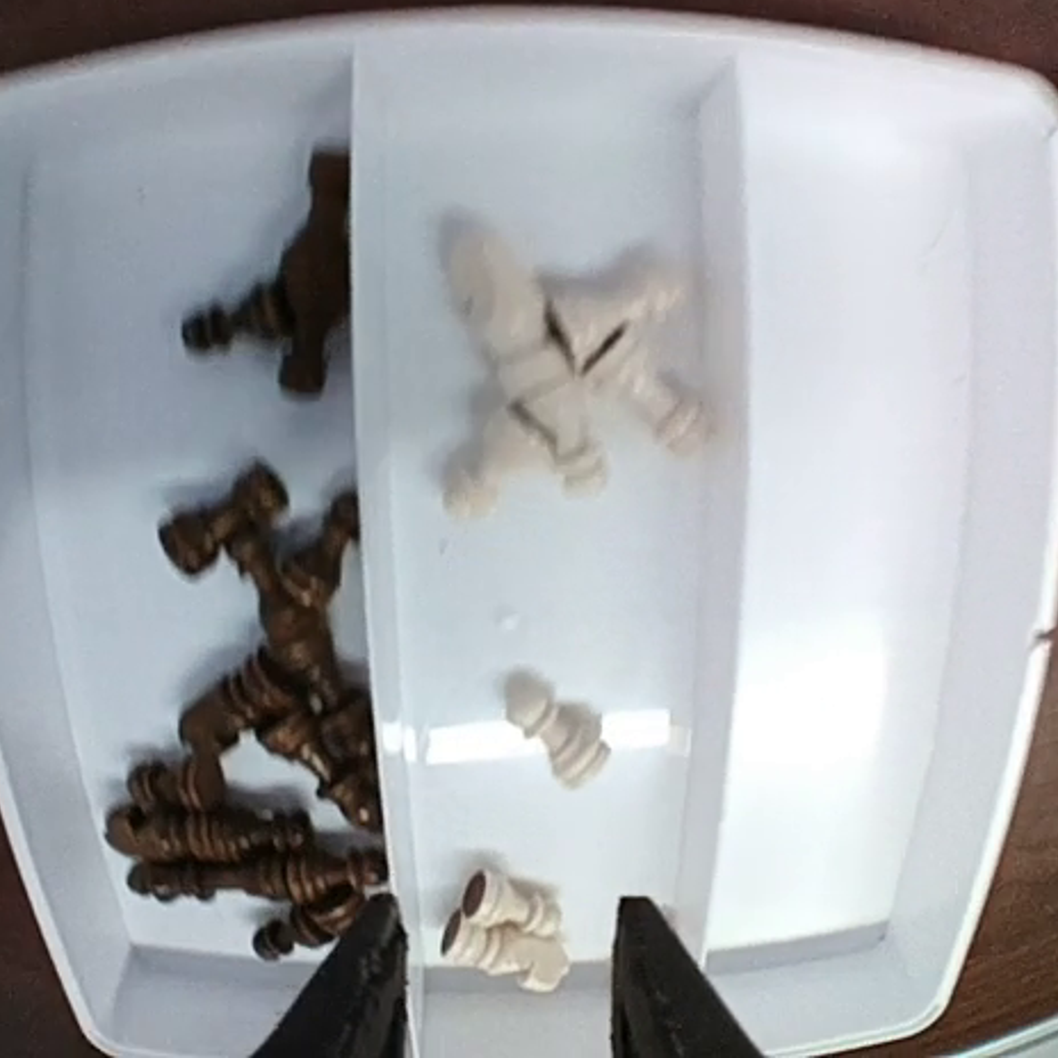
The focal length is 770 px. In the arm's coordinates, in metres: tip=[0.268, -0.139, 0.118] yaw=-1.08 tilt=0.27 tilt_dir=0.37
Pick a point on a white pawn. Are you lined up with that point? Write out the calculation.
White pawn: pixel (566, 728)
Where the gripper would land: (499, 678)
Gap right in the picture ≈ 0.018 m
Gap up in the picture ≈ -0.014 m
Picture right, in the arm's axes = (cos(yaw), sin(yaw)) = (cos(-1.08), sin(-1.08)) = (0.471, -0.882)
Picture up, in the arm's axes = (-sin(yaw), cos(yaw)) = (0.882, 0.471)
Move = gap right × picture right + gap up × picture up = 0.018 × (0.471, -0.882) + (-0.014) × (0.882, 0.471) = (-0.004, -0.022) m
Target = tip + move = (0.268, -0.139) + (-0.004, -0.022) = (0.264, -0.161) m
Distance to move = √((-0.004)² + (-0.022)²) = 0.022 m
Lined up (within 0.02 m)? 0.022 ≥ 0.02, so no
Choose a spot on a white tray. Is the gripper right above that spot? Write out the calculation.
White tray: pixel (799, 614)
Where the gripper would land: (499, 678)
Gap right in the picture ≈ 0.080 m
Gap up in the picture ≈ 0.016 m
Picture right, in the arm's axes = (cos(yaw), sin(yaw)) = (cos(-1.08), sin(-1.08)) = (0.471, -0.882)
Picture up, in the arm's axes = (-sin(yaw), cos(yaw)) = (0.882, 0.471)
Move = gap right × picture right + gap up × picture up = 0.080 × (0.471, -0.882) + 0.016 × (0.882, 0.471) = (0.052, -0.063) m
Target = tip + move = (0.268, -0.139) + (0.052, -0.063) = (0.320, -0.202) m
Distance to move = √(0.052² + (-0.063)²) = 0.082 m
Lined up (within 0.02 m)? 0.082 ≥ 0.02, so no
